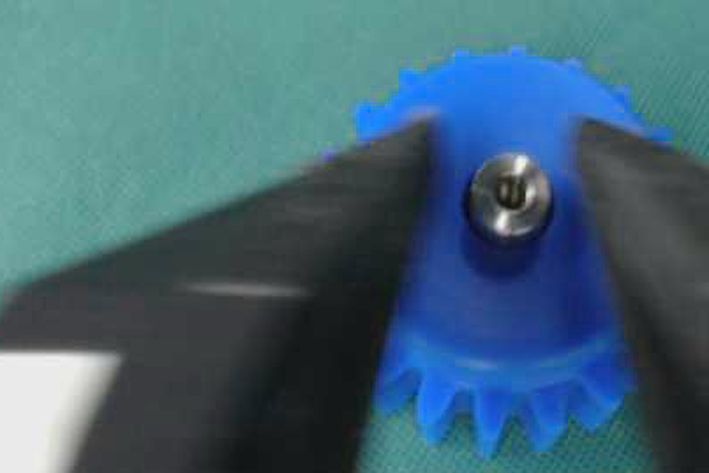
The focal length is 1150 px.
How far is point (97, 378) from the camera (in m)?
0.078
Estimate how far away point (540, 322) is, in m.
0.163
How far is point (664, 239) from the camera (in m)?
0.108
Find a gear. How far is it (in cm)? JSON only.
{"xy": [505, 332], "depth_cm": 16.3}
